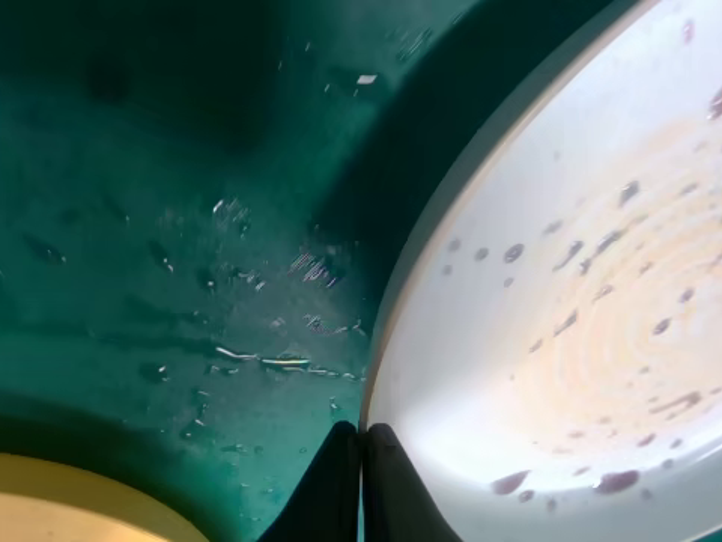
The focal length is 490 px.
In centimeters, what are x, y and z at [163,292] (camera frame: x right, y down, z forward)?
(-4.7, 0.5, 11.5)

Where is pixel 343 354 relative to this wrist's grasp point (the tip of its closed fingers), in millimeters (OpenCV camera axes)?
(-4, -11, 39)

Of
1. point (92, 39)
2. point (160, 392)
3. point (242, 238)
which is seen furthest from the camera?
point (160, 392)

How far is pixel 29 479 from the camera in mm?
127

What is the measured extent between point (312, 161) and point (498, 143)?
0.128 ft

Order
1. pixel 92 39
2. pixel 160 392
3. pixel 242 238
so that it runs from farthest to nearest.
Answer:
pixel 160 392 → pixel 242 238 → pixel 92 39

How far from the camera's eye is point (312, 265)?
0.118 meters

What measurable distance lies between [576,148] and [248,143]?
0.227 ft

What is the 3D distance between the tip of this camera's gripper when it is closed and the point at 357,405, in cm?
5.2

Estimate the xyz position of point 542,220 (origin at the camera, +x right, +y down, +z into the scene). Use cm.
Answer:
(4.1, -1.2, 11.1)

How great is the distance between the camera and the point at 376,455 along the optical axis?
7.8 centimetres

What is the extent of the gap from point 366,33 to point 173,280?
69 mm

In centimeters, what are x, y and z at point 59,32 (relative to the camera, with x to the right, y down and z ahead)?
(-5.2, -4.1, 8.4)

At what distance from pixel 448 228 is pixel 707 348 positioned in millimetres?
99

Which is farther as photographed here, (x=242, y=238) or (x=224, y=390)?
(x=224, y=390)

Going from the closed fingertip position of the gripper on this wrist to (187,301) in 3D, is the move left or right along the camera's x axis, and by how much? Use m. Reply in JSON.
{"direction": "left", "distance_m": 0.041}

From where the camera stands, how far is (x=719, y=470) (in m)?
0.170

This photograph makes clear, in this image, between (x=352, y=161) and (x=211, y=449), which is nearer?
(x=352, y=161)

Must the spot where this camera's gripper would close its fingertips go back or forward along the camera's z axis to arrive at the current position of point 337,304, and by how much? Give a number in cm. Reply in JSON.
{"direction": "forward", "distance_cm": 3.0}

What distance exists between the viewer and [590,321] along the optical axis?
13.1 cm

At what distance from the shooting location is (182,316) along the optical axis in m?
0.120

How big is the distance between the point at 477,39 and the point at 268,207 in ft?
0.179

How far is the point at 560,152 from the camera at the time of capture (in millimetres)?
104

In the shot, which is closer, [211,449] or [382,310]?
[382,310]

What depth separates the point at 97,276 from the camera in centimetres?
11.0

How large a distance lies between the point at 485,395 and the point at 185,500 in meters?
0.104

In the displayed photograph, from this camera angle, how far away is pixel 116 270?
0.362ft
